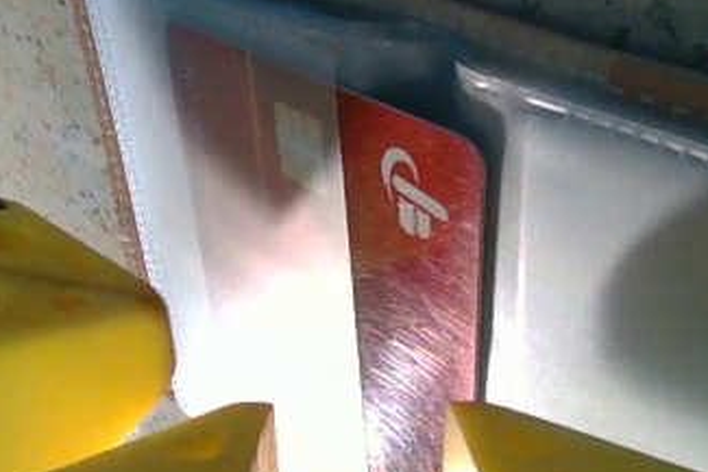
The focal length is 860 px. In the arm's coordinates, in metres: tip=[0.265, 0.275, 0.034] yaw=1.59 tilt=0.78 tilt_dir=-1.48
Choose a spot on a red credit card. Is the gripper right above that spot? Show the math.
Red credit card: at (410, 229)
Where the gripper would land: (459, 361)
Gap right in the image ≈ -0.009 m
Gap up in the image ≈ 0.016 m
Image right, in the arm's axes = (cos(yaw), sin(yaw)) = (cos(1.59), sin(1.59)) = (-0.019, 1.000)
Image up, in the arm's axes = (-sin(yaw), cos(yaw)) = (-1.000, -0.019)
Move = gap right * image right + gap up * image up = -0.009 * (-0.019, 1.000) + 0.016 * (-1.000, -0.019) = (-0.016, -0.009) m
Target = tip + move = (0.265, 0.275) + (-0.016, -0.009) = (0.249, 0.266) m
Distance to move = sqrt((-0.016)^2 + (-0.009)^2) = 0.018 m
Lined up (within 0.02 m)? 0.018 < 0.02, so yes
